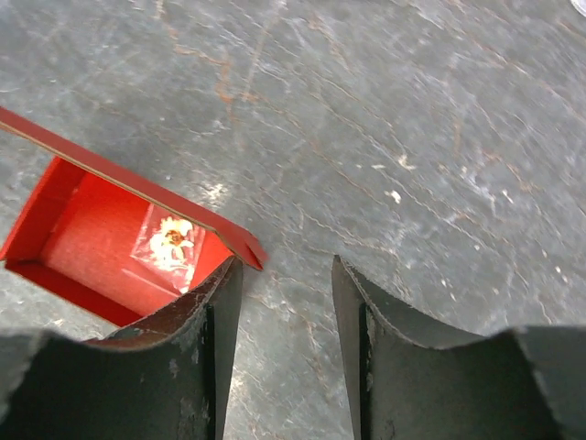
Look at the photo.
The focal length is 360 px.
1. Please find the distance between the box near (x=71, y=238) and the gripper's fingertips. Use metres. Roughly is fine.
0.16 m
